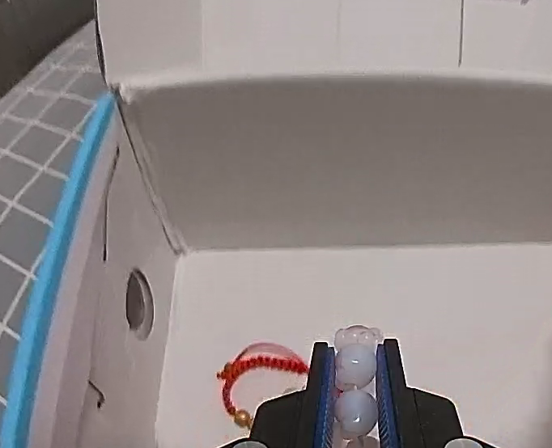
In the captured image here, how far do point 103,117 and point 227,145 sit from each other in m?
0.060

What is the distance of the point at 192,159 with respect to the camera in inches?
9.05

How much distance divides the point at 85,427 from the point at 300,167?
0.484 ft

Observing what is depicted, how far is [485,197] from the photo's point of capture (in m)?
0.245

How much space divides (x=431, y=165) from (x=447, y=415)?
163 millimetres

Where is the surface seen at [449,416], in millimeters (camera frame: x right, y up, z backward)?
(32, -36, -85)

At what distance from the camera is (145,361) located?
8.94 inches

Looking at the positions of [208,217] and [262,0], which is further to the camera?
[262,0]

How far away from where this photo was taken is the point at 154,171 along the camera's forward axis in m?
0.235

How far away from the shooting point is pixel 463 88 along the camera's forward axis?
194 mm

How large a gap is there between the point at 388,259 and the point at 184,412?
14.0 centimetres

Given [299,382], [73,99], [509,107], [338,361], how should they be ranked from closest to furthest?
[338,361], [509,107], [299,382], [73,99]

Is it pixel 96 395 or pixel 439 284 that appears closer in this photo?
pixel 96 395

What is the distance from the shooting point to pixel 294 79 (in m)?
0.195

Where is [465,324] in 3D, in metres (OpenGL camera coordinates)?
(0.100, -0.054, -0.247)

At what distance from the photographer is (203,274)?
27.9 cm

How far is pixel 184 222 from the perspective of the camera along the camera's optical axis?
0.877 ft
